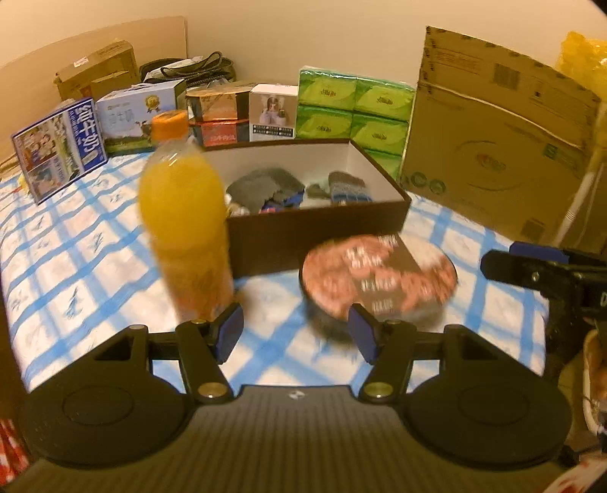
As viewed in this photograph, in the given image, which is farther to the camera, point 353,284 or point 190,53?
point 190,53

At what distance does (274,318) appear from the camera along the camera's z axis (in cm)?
38.0

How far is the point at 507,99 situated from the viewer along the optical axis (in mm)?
382

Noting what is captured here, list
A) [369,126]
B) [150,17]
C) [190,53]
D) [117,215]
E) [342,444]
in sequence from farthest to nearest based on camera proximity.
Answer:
[190,53] → [150,17] → [369,126] → [117,215] → [342,444]

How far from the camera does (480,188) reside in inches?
20.57

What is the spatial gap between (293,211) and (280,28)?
1234 mm

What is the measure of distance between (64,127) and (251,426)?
0.899m

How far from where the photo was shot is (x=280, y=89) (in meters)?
0.662

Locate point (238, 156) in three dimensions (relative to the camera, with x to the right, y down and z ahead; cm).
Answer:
(-11.7, -17.0, 54.7)

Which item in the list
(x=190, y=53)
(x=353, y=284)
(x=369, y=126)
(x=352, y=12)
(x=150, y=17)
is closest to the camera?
(x=353, y=284)

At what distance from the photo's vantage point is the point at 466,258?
0.482 meters

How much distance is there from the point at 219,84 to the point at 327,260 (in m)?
1.256

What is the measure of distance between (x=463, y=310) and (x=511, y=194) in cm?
30.1

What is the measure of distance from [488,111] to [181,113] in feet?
1.796

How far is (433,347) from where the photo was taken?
0.085m

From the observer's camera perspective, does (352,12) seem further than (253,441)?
Yes

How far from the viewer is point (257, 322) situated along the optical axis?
1.231ft

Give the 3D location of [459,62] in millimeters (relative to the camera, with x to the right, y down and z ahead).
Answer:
(322, -352, 408)

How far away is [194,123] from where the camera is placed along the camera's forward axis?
745 mm

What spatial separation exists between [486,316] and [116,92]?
114.0 cm

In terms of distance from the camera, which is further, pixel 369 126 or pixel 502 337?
pixel 369 126

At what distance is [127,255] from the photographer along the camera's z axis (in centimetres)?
44.6

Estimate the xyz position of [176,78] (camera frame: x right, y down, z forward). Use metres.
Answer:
(-0.591, -0.801, 1.147)
